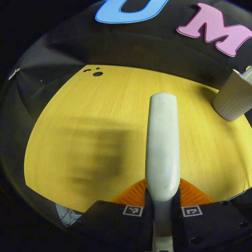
Is the spot at (x=116, y=120) nearer the camera than the broom at (x=162, y=140) is?
no
How far does the camera sit from the spot at (x=114, y=124)?
The camera is 13.7 in from the spot at (x=114, y=124).
If I drew a straight line from the broom at (x=162, y=140) to the spot at (x=114, y=124), how long would it be?
Looks like 9.8 in.
What's the depth of the spot at (x=174, y=121) in this frame?
Looks like 4.8 in.
Could you estimate how far the spot at (x=169, y=111) is from the camera?
The spot at (x=169, y=111) sits about 5.0 in away.
Which one is farther, camera-wise: the spot at (x=75, y=183) or the spot at (x=222, y=106)?
The spot at (x=222, y=106).
